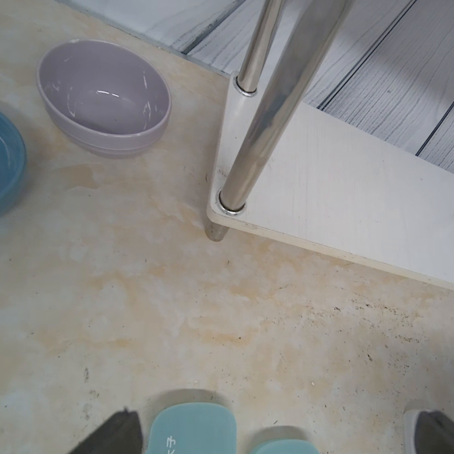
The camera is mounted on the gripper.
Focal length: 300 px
fingertips past the smaller lilac bowl near (103,90) after moving the gripper 50 cm forward? Yes or no? yes
Toward which side of the image, left or right, must the smaller lilac bowl near (103,90) move to be horizontally centred? right
